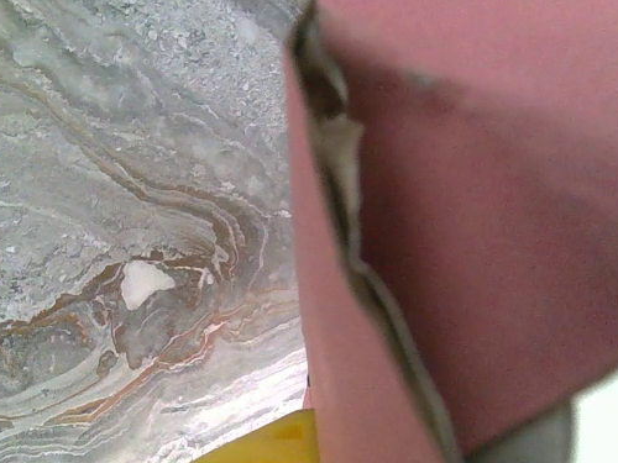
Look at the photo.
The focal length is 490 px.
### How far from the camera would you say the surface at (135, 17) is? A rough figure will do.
0.20 m

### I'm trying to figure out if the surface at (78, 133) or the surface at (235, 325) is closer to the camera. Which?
the surface at (78, 133)

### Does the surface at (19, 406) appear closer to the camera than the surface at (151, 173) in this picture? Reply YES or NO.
YES

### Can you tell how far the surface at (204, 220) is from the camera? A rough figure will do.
0.22 m

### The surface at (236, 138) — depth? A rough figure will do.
0.23 m

